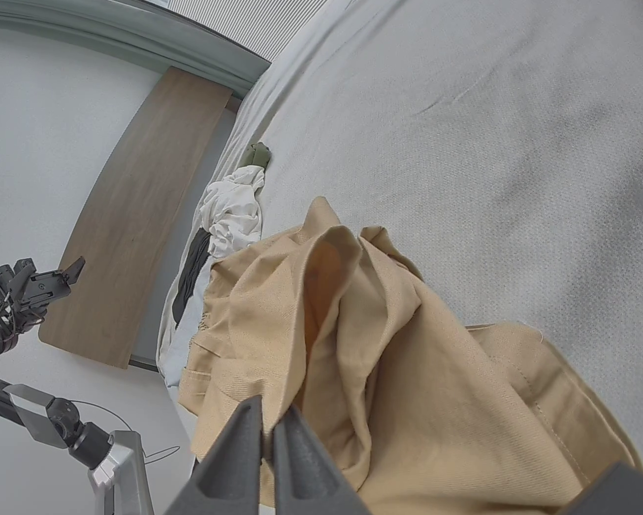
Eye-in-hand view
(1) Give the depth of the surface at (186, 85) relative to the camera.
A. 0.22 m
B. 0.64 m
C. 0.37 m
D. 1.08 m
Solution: D
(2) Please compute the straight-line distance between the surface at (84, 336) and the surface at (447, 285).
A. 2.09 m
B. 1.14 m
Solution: B
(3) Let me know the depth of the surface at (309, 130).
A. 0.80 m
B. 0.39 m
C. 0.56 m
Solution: B
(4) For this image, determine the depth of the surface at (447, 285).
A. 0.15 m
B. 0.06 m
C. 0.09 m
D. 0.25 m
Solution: A
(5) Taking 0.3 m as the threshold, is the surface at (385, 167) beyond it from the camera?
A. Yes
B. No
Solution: B
